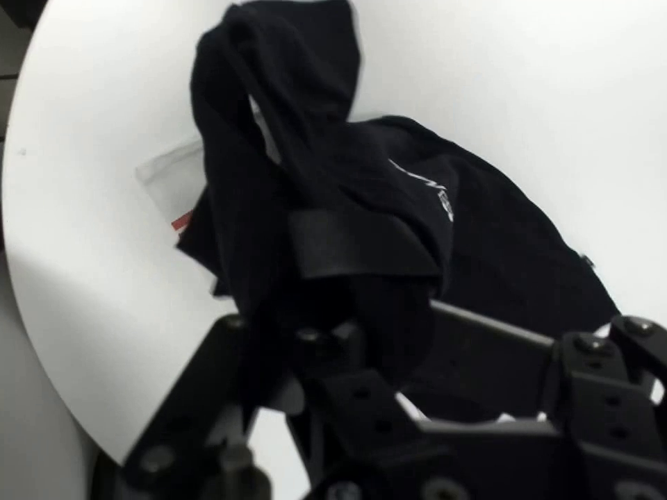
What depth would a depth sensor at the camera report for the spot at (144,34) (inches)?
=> 17.7
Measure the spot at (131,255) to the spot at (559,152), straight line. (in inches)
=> 18.9
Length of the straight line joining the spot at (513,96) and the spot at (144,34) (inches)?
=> 14.7
